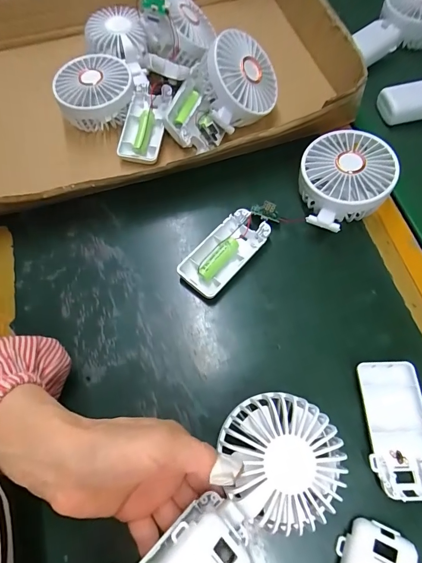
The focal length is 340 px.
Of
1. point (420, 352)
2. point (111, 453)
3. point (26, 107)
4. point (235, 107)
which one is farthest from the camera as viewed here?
point (26, 107)

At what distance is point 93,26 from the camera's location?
41.8 cm

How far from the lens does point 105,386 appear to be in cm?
29.0

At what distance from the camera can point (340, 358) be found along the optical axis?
0.29 metres

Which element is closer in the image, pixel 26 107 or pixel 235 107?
pixel 235 107

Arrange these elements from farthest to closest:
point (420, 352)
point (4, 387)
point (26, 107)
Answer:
point (26, 107), point (420, 352), point (4, 387)

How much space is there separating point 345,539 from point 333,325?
0.513 feet

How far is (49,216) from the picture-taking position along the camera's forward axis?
0.37 m

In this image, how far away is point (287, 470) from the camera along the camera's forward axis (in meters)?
0.22

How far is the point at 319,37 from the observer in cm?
41.6

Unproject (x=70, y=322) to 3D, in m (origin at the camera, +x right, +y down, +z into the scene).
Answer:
(-0.128, 0.037, 0.312)

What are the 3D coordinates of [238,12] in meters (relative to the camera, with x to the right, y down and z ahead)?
(0.042, -0.415, 0.531)

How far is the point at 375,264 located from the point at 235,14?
0.46 metres

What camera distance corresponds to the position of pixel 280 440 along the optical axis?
226 mm

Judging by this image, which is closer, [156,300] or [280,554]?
[280,554]

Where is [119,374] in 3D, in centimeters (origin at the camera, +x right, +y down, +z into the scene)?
(-7.8, 7.9, 29.4)

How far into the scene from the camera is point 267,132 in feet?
1.11

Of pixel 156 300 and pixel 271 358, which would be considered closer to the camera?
pixel 271 358

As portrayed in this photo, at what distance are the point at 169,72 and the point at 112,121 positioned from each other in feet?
0.28

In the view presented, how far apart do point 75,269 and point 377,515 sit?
32.3 centimetres

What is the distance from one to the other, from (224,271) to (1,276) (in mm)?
216

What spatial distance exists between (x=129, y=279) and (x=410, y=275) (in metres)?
0.26

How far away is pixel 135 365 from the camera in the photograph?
297mm
